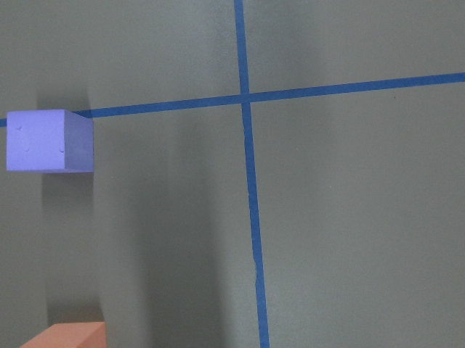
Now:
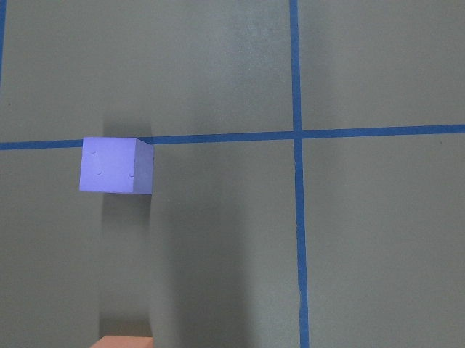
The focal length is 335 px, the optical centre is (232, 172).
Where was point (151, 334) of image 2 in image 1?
[103, 318]
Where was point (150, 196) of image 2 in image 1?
[92, 173]
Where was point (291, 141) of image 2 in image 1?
[239, 105]
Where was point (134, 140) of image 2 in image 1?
[63, 111]
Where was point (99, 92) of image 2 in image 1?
[30, 64]
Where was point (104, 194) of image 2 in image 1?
[41, 174]
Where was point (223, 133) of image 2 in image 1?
[166, 101]
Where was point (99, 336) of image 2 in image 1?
[47, 325]
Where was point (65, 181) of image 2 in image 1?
[0, 164]
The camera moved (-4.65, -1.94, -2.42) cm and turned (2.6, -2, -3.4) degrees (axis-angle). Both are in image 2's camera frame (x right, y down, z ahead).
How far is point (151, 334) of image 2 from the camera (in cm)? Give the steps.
In image 1: (103, 318)
Lens distortion: small
Without the rotation = (103, 318) rotated by (-2.6, 2, 3.4) degrees = (105, 327)
Parallax in x = 105 - 151 = -46 px
Pixels from centre = 105 - 232 = -127 px
Depth = (focal length * move right - pixels from centre * move ahead) / parallax = (335 * (-4.65) - (-127) * (-2.42)) / (-46) = (-1557.75 - 307.34) / (-46) = -1865.09 / (-46) = 40.5 cm
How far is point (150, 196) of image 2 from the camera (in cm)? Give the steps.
In image 1: (92, 173)
Lens distortion: small
Without the rotation = (92, 173) rotated by (-2.6, 2, 3.4) degrees = (105, 180)
Parallax in x = 105 - 150 = -45 px
Pixels from centre = 105 - 232 = -127 px
Depth = (focal length * move right - pixels from centre * move ahead) / parallax = (335 * (-4.65) - (-127) * (-2.42)) / (-45) = (-1557.75 - 307.34) / (-45) = -1865.09 / (-45) = 41.4 cm
